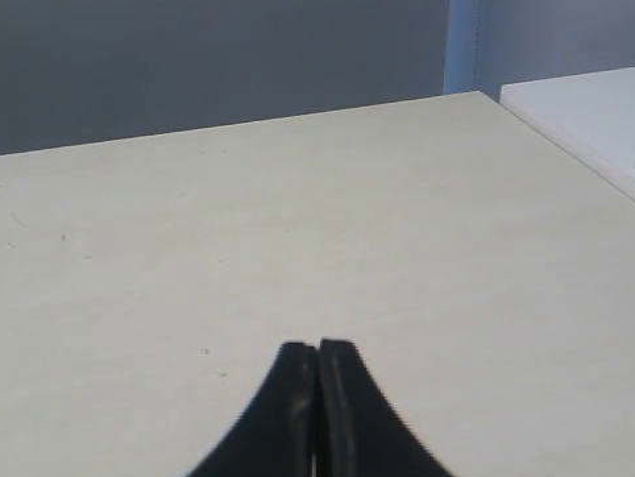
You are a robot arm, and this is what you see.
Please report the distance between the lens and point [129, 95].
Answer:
0.79 m
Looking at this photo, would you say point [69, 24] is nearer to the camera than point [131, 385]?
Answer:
no
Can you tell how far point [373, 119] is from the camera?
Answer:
0.65 m
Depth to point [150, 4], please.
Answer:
0.75 m
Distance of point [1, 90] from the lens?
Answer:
0.74 m
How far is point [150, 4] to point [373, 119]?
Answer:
0.31 m
